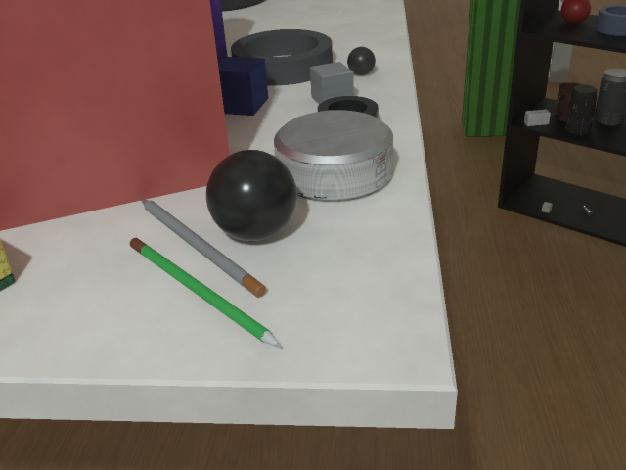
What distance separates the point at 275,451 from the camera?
1350 mm

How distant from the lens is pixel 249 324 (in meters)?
0.357

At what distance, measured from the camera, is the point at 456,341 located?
1.590 metres

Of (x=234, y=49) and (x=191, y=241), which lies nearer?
(x=191, y=241)

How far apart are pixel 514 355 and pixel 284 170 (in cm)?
126.1

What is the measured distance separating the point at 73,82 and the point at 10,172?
0.073 metres

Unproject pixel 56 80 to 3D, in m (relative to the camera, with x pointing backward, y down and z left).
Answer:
(-0.425, -0.096, 0.160)

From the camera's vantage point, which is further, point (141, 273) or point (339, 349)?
point (141, 273)

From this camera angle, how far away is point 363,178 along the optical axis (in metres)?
0.462

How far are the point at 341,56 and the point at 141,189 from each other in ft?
1.070

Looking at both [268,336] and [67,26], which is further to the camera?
[67,26]

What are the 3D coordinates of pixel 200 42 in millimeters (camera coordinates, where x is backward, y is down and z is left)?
(-445, -125, 73)

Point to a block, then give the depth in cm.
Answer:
[243, 84], 58.8 cm

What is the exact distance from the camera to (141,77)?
0.443 meters

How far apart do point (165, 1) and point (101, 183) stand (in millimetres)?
130

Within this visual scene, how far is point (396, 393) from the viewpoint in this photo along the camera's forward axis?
12.83 inches

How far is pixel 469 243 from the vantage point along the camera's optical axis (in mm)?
1923

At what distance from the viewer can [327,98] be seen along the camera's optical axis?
0.604m
